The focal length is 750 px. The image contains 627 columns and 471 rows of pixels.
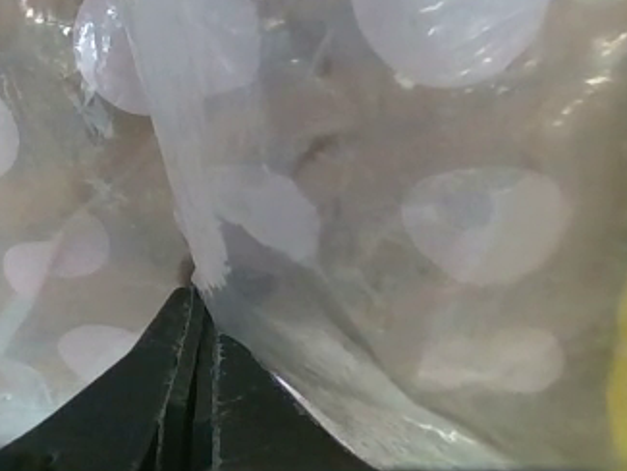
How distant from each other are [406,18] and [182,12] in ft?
0.104

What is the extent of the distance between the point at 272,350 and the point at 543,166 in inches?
2.35

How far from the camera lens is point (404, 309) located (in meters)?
0.136

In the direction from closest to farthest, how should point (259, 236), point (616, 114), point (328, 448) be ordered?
point (328, 448) → point (616, 114) → point (259, 236)

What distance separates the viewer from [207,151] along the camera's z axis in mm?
120

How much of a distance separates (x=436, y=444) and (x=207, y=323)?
0.057 meters

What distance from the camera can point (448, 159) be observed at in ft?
0.383

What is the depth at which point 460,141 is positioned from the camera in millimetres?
114

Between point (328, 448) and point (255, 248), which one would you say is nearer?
point (328, 448)

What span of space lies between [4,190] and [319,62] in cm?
6.5

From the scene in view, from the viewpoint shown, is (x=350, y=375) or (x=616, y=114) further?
(x=350, y=375)

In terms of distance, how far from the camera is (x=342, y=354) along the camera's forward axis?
0.144m

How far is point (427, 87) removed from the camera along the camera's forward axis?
109 mm

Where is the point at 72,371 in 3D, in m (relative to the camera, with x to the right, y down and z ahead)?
(-0.051, 0.029, 0.158)

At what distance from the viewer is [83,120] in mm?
121

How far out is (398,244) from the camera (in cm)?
12.8

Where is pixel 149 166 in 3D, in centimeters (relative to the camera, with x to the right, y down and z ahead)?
(-2.8, -1.2, 12.4)

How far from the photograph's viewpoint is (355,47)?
10.7 cm

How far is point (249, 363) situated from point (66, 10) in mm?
59

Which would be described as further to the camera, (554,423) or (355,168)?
(554,423)

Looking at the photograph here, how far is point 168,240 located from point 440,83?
0.183 ft

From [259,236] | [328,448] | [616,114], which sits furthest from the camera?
[259,236]

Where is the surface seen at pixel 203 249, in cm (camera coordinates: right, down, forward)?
(-2.0, 0.2, 13.4)
